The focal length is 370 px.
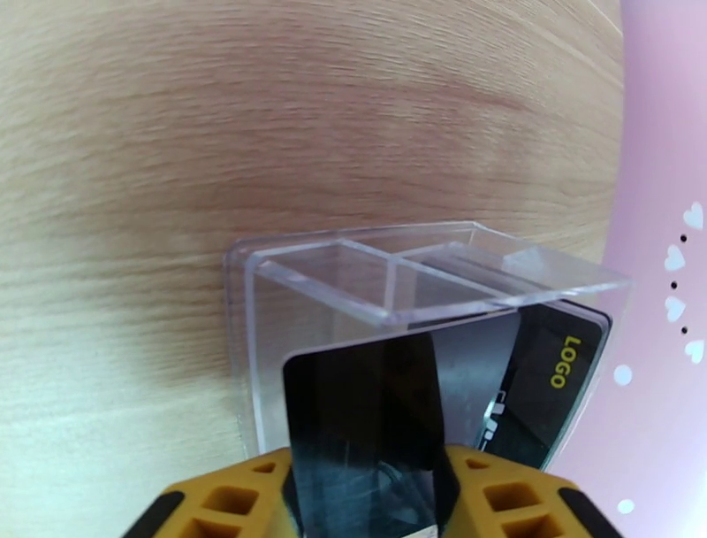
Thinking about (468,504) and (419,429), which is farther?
(419,429)

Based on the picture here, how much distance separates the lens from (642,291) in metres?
0.276

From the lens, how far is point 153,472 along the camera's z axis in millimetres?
98

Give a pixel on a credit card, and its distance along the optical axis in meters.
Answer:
[362, 416], 0.073 meters

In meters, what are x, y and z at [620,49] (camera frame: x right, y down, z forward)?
(0.185, -0.165, 0.176)

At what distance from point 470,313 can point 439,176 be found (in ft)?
0.200

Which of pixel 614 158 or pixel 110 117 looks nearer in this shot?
pixel 110 117

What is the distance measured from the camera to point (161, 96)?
6.7 cm

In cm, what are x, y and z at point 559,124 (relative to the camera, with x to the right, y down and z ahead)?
(9.6, -7.6, 15.5)

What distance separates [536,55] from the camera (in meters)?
0.129

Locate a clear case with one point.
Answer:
(353,265)

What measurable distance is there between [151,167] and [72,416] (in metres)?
0.077

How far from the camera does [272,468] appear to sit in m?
0.077

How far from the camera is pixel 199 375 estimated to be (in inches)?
3.86

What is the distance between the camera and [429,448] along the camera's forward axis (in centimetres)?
8.6

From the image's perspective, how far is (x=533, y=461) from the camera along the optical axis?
3.76 inches

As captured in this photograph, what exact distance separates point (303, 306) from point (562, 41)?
0.175m

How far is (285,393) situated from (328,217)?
2.18 inches
